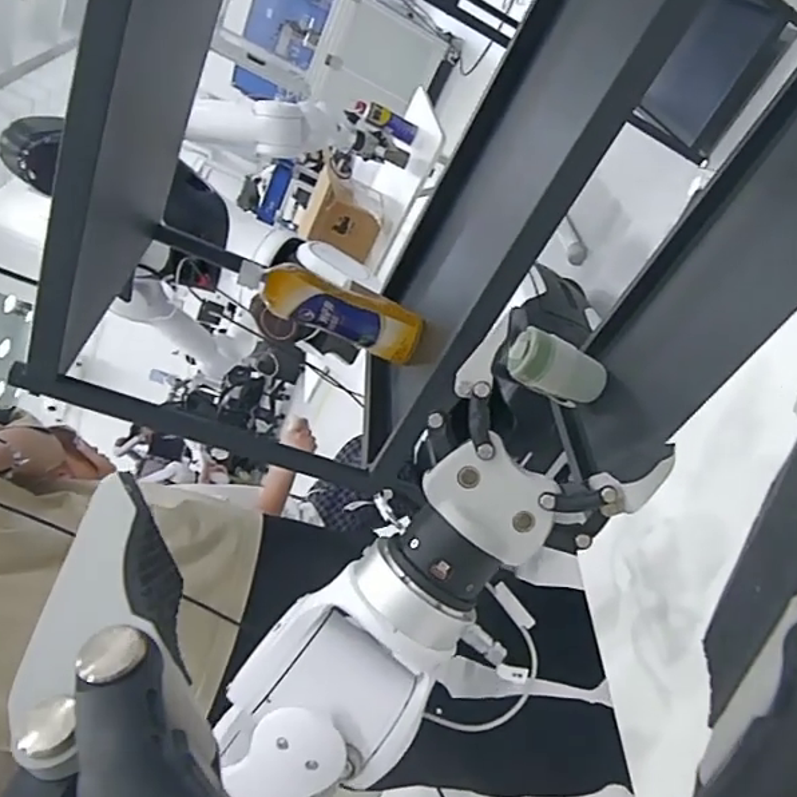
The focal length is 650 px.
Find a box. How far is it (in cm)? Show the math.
Location: (334, 219)
Endpoints: (309, 201), (378, 237)
Apparent size = sqrt((378 - 309)^2 + (237 - 201)^2) = 78 px
Real size ≈ 20.3 cm
Distance = focal length * real size / apparent size = 650 * 20.3 / 78 = 169.2 cm
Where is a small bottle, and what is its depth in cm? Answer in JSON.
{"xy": [293, 293], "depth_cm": 68.9}
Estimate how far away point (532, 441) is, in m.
1.225
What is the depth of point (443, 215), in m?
0.818
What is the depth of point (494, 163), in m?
0.711
